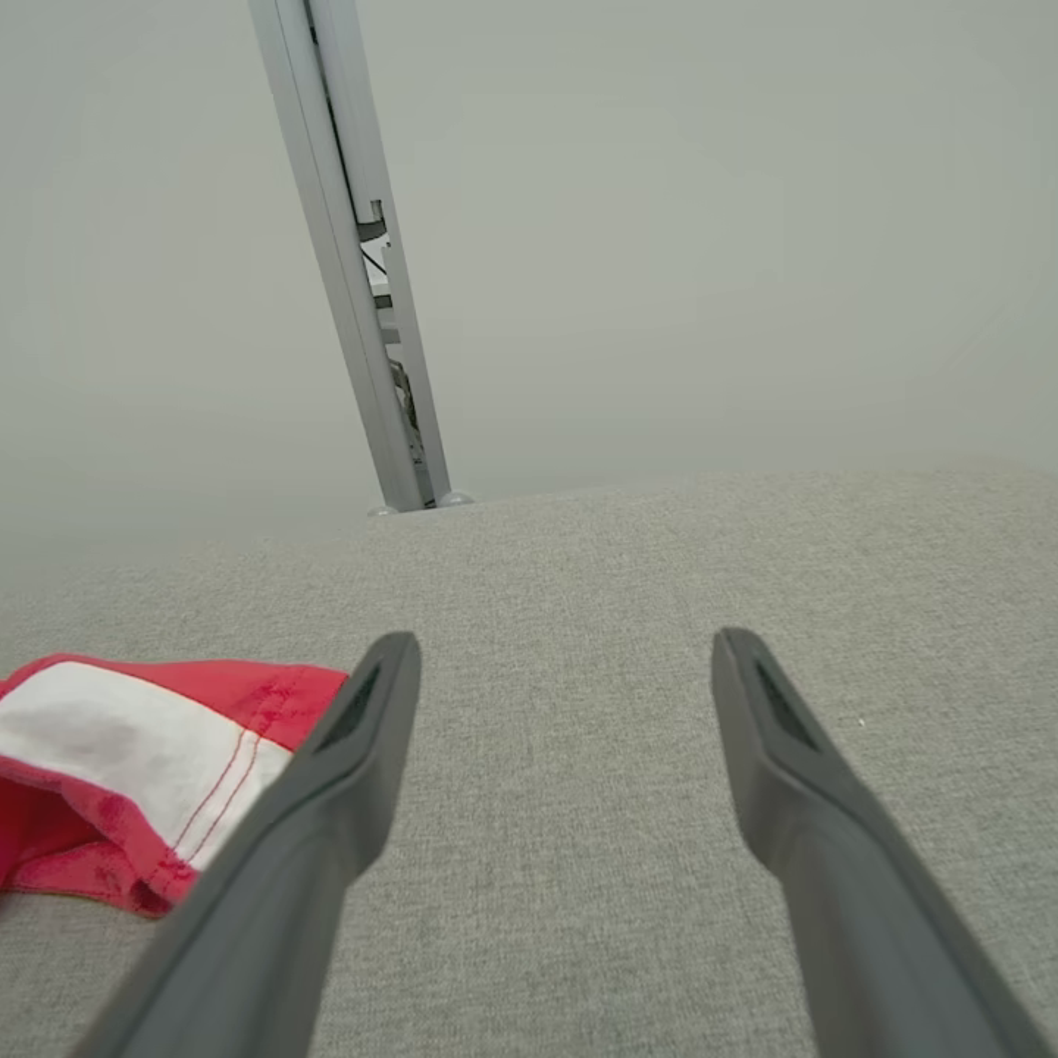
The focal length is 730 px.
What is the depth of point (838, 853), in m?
0.07
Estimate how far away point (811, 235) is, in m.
0.61
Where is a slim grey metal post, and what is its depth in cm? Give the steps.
Position in the image: (351, 250)
Edge pixels: (317, 260), (402, 241)
Size in pixels = √((402 − 317)² + (260 − 241)²) = 87 px
True size ≈ 7.1 cm
Distance from the camera = focal length × true size ÷ size in pixels = 730 × 7.1 ÷ 87 = 59.6 cm
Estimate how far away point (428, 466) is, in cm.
70.8
